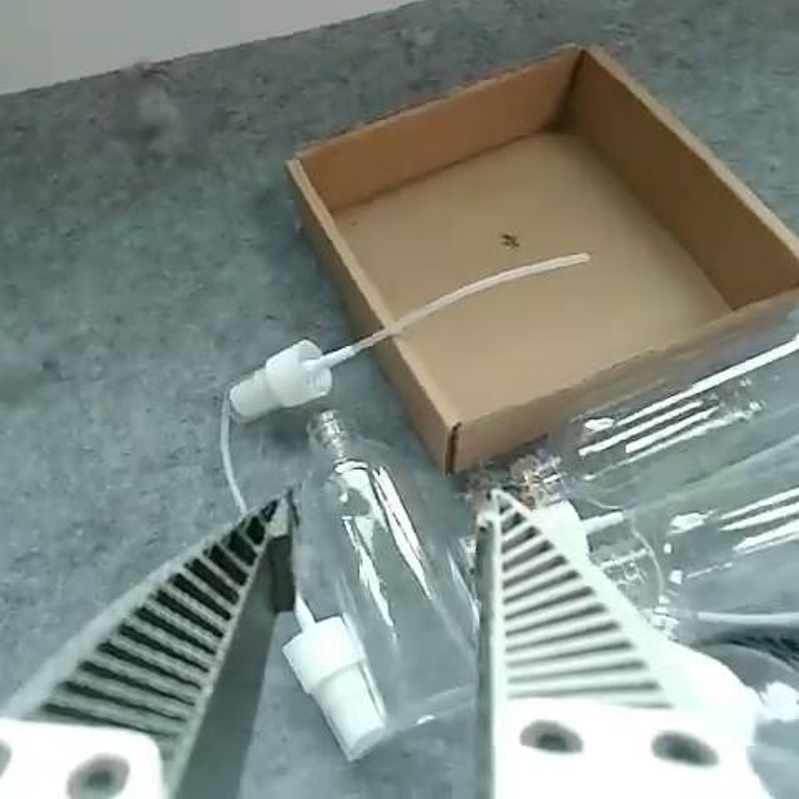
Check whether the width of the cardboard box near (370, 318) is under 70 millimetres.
Nope.

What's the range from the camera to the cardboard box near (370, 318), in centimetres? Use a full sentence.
The range from the camera to the cardboard box near (370, 318) is 29.2 centimetres.

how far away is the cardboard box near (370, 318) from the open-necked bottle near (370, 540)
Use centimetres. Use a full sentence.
From the open-necked bottle near (370, 540) to the cardboard box near (370, 318) it is 8.5 centimetres.

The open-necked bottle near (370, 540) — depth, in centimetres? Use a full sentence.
The open-necked bottle near (370, 540) sits 28.1 centimetres from the camera.

